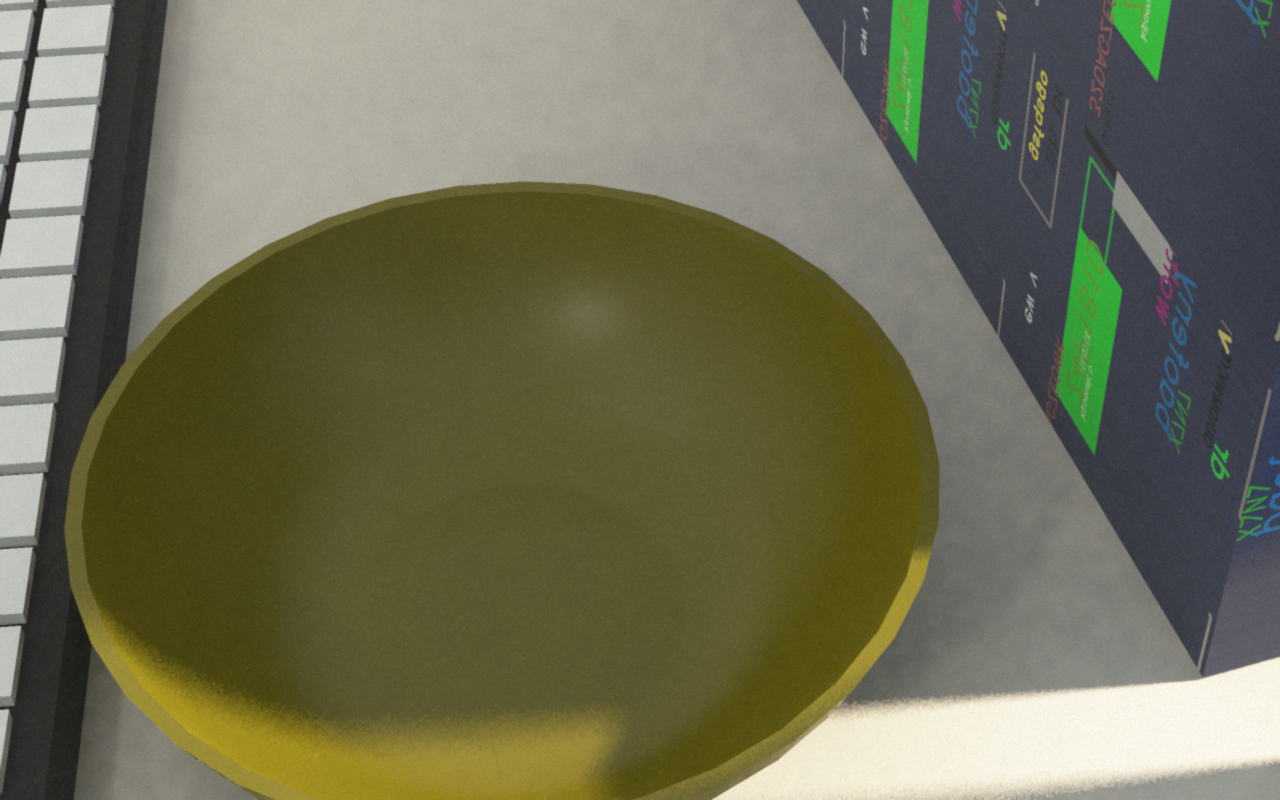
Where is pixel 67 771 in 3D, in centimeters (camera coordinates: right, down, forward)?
(-10.3, 6.7, 41.9)

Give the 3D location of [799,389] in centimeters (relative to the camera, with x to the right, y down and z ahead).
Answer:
(3.1, -0.2, 45.5)

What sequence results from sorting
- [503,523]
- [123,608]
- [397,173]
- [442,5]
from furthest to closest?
[442,5] → [397,173] → [503,523] → [123,608]

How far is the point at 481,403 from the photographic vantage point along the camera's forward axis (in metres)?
0.477

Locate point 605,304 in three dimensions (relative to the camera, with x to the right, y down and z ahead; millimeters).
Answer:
(-7, -19, 476)

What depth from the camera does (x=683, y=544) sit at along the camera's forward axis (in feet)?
1.500

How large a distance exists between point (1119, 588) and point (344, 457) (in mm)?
155

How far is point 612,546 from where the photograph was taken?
45.8 cm

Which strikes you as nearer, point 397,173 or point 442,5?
point 397,173

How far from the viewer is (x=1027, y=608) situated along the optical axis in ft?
1.475

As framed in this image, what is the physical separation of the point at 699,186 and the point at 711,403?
0.280 ft

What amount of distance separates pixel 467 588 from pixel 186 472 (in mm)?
58

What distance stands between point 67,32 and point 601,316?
0.166 metres

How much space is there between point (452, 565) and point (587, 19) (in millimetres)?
180

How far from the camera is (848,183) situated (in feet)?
1.759

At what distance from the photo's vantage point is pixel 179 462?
445 mm

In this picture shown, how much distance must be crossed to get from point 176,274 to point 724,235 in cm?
13.4

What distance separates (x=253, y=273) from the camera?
458 millimetres

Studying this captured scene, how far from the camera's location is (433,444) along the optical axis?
474 mm

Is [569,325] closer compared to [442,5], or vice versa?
[569,325]

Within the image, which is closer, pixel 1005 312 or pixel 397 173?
pixel 1005 312

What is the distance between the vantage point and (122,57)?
55.3 cm

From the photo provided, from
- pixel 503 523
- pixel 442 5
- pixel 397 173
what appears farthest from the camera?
pixel 442 5
